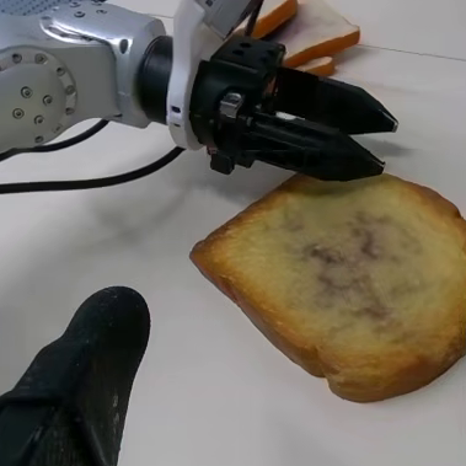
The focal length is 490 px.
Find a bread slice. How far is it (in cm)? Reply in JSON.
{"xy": [362, 276], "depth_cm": 23.3}
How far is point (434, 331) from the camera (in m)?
0.205
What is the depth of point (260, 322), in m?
0.246
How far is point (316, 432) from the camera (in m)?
0.211
